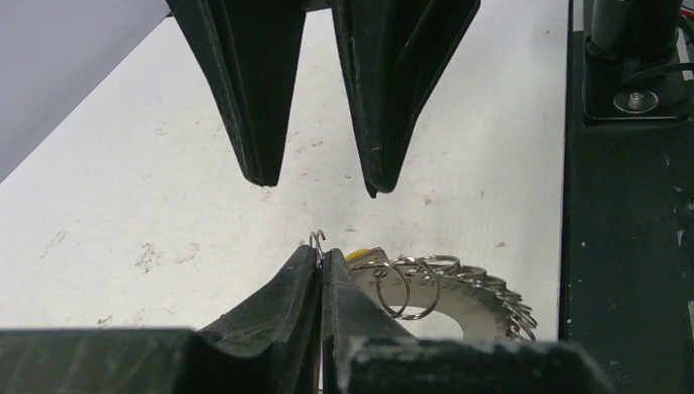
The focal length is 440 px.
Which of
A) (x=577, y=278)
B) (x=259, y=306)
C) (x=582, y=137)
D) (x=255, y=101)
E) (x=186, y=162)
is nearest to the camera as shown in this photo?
(x=259, y=306)

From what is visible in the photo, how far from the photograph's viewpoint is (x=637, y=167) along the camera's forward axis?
0.32m

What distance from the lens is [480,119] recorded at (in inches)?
15.83

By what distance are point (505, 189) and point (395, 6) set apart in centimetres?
25.5

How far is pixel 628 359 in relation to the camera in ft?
0.79

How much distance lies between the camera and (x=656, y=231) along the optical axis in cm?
28.3

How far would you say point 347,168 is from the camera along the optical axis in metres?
0.41

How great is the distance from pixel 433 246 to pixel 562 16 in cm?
31.7

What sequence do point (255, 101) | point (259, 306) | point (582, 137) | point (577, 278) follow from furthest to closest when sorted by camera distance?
1. point (582, 137)
2. point (577, 278)
3. point (255, 101)
4. point (259, 306)

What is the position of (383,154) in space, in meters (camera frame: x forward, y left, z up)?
(0.134, -0.011, 0.013)

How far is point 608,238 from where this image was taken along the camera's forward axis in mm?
289

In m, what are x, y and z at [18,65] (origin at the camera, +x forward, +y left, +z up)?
(0.652, 0.500, 0.200)

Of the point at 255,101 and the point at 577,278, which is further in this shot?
the point at 577,278

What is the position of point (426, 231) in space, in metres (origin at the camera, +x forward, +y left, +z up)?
(0.337, -0.061, -0.026)

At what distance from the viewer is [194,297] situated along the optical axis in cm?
36.0

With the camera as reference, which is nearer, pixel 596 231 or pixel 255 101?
pixel 255 101

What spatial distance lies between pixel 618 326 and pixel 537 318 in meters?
0.04

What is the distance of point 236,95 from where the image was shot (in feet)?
0.48

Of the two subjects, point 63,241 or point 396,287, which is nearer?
point 396,287

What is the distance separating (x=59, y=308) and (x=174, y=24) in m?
0.59

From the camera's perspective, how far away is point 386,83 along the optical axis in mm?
126

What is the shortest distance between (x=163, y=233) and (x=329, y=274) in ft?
1.18
